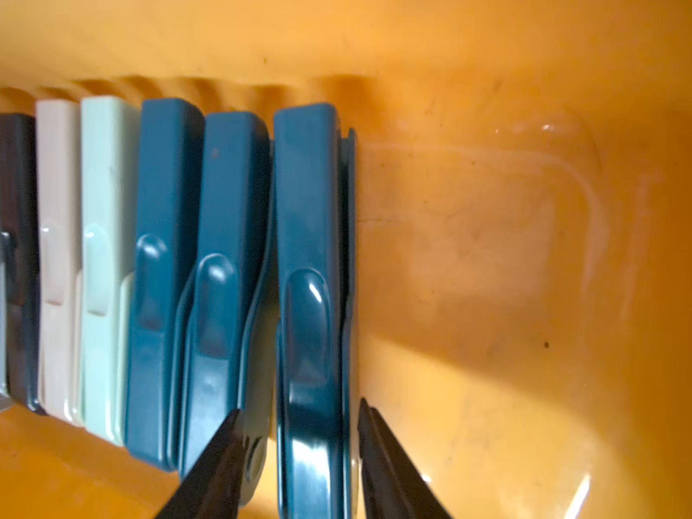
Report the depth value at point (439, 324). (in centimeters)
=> about 12.2 cm
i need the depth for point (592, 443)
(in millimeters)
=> about 116 mm
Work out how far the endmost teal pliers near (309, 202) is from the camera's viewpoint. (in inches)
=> about 3.4 in
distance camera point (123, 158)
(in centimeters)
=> about 10.6 cm
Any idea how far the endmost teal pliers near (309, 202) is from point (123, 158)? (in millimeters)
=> about 83 mm
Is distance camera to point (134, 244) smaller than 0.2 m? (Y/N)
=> Y
